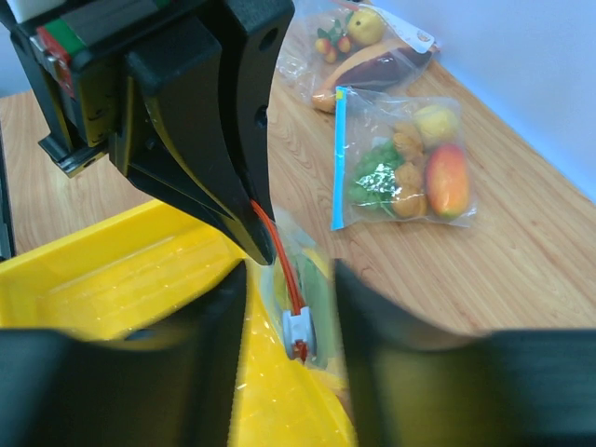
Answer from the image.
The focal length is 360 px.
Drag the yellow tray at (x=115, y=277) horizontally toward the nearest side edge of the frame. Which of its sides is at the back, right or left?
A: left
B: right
B
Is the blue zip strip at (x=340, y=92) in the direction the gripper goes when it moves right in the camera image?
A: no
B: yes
B
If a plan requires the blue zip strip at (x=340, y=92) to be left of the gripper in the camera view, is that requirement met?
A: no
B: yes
A
